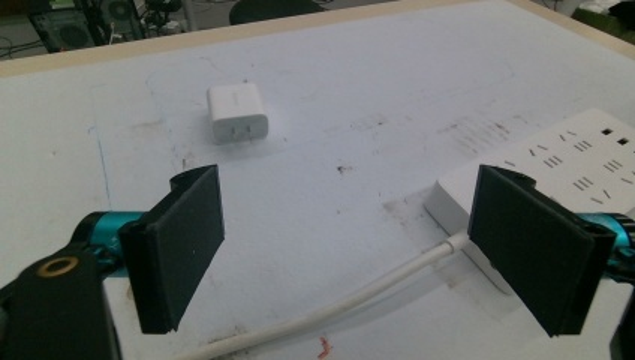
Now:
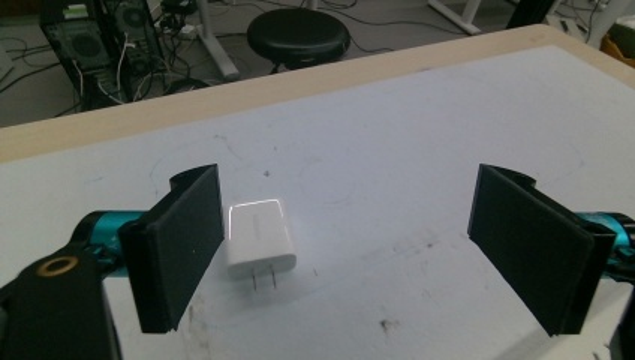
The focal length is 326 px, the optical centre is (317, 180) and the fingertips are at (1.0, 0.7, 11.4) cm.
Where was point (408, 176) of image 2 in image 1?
[364, 82]
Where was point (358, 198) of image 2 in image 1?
[322, 95]
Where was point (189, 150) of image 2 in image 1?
[178, 67]
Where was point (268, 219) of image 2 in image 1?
[245, 95]
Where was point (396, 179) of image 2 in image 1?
[354, 83]
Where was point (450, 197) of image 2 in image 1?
[398, 94]
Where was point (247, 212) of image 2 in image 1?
[228, 91]
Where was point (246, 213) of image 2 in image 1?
[227, 92]
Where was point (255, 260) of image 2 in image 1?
[234, 118]
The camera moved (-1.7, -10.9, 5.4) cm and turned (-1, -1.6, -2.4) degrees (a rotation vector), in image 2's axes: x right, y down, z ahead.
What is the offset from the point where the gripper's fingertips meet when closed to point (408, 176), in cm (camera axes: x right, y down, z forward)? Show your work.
In image 1: (364, 82)
Lens distortion: small
Without the rotation = (364, 82) rotated by (1, 1.6, 2.4) degrees = (378, 78)
Parallax in y = 78 − 176 = -98 px
Pixels from centre = 78 − 180 = -102 px
Depth = (focal length × move down − pixels from centre × move ahead) / parallax = (326 × (-10.9) − (-102) × 5.4) / (-98) = (-3553.4 − (-550.8)) / (-98) = -3002.6 / (-98) = 30.6 cm
Right of the camera = (x − centre x) × depth / focal length = (408 − 317) × 30.6 / 326 = 8.5 cm
Down from the camera = (y − centre y) × depth / focal length = (176 − 180) × 30.6 / 326 = -0.4 cm
Offset = (right, down, depth) − fingertips = (8.5, -0.4, 30.6) − (1.0, 0.7, 11.4) = (7.5, -1.1, 19.2) cm
Between the fingers? no
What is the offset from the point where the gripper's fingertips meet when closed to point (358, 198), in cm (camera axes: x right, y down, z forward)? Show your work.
In image 1: (322, 95)
Lens distortion: small
Without the rotation = (322, 95) rotated by (1, 1.6, 2.4) degrees = (335, 89)
Parallax in y = 89 − 198 = -109 px
Pixels from centre = 89 − 180 = -91 px
Depth = (focal length × move down − pixels from centre × move ahead) / parallax = (326 × (-10.9) − (-91) × 5.4) / (-109) = (-3553.4 − (-491.4)) / (-109) = -3062 / (-109) = 28.1 cm
Right of the camera = (x − centre x) × depth / focal length = (358 − 317) × 28.1 / 326 = 3.5 cm
Down from the camera = (y − centre y) × depth / focal length = (198 − 180) × 28.1 / 326 = 1.6 cm
Offset = (right, down, depth) − fingertips = (3.5, 1.6, 28.1) − (1.0, 0.7, 11.4) = (2.5, 0.9, 16.7) cm
Between the fingers? no
